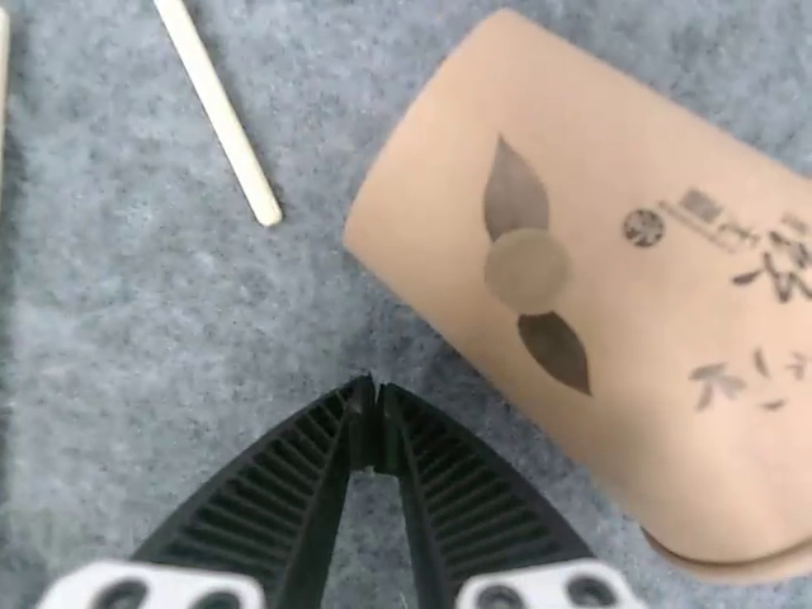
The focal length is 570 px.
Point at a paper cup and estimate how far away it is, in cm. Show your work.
Pixel: (598, 291)
Endpoints: (529, 418), (775, 162)
Size in the image = √((775 - 529)² + (418 - 162)²) = 355 px
Real size ≈ 5.7 cm
Distance from the camera = focal length × real size / size in the image = 570 × 5.7 / 355 = 9.2 cm
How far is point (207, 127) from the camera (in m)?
0.133
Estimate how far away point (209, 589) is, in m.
0.070
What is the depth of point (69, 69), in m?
0.129
